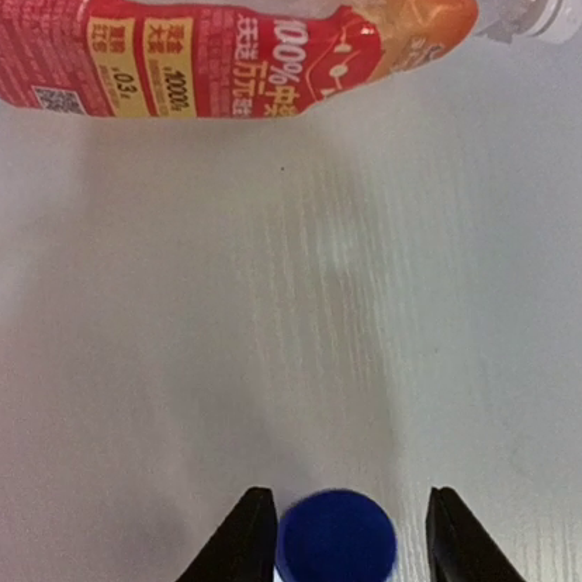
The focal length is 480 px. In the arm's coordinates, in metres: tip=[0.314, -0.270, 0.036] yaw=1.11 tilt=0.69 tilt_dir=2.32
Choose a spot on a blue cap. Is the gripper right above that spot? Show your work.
Blue cap: pixel (335, 558)
Where the gripper would land: (350, 511)
Error right in the picture ≈ -0.004 m
Error up in the picture ≈ -0.009 m
Picture right, in the arm's axes = (cos(yaw), sin(yaw)) = (cos(1.11), sin(1.11)) = (0.445, 0.896)
Picture up, in the arm's axes = (-sin(yaw), cos(yaw)) = (-0.896, 0.445)
Move = error right * picture right + error up * picture up = -0.004 * (0.445, 0.896) + (-0.009) * (-0.896, 0.445) = (0.006, -0.008) m
Target = tip + move = (0.314, -0.270) + (0.006, -0.008) = (0.320, -0.278) m
Distance to move = sqrt(0.006^2 + (-0.008)^2) = 0.010 m
Lined up (within 0.02 m)? 0.010 < 0.02, so yes
